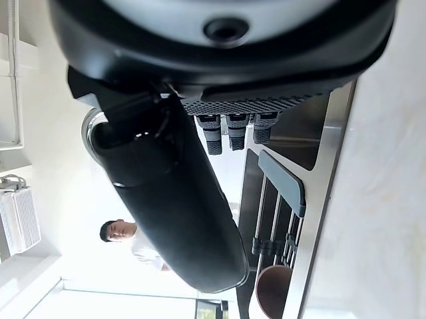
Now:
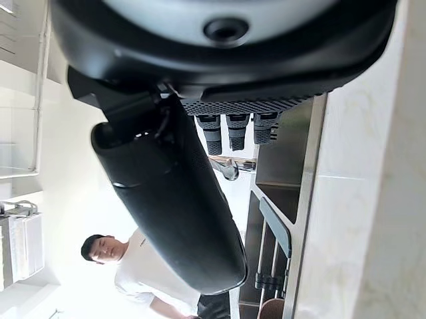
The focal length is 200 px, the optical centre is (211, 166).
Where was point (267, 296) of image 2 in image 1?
[265, 263]
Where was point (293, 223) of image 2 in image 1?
[309, 170]
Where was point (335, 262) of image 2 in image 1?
[389, 212]
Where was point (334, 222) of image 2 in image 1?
[389, 148]
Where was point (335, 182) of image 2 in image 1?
[395, 80]
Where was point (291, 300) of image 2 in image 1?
[301, 269]
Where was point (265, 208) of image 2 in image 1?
[266, 161]
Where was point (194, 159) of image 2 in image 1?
on the gripper
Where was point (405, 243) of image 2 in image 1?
out of view
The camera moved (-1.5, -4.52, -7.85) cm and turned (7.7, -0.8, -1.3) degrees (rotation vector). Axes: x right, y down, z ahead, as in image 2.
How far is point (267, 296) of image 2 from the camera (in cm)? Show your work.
Match in image 1: (265, 263)
Lens distortion: small
Without the rotation = (265, 263) rotated by (-7.7, 0.8, 1.3) degrees = (270, 301)
Disparity in y = 301 - 296 = 5 px, too small to triangulate
Estimated depth: about 46.0 cm
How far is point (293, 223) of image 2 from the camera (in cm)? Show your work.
Match in image 1: (309, 170)
Lens distortion: small
Without the rotation = (309, 170) rotated by (-7.7, 0.8, 1.3) degrees = (313, 200)
Disparity in y = 200 - 223 = -23 px
Pixels from centre = 200 - 166 = 34 px
Depth = (focal length * move down - pixels from centre * move ahead) / disparity = (200 * (-4.52) - 34 * (-7.85)) / (-23) = (-904 - (-266.9)) / (-23) = -637.1 / (-23) = 27.7 cm
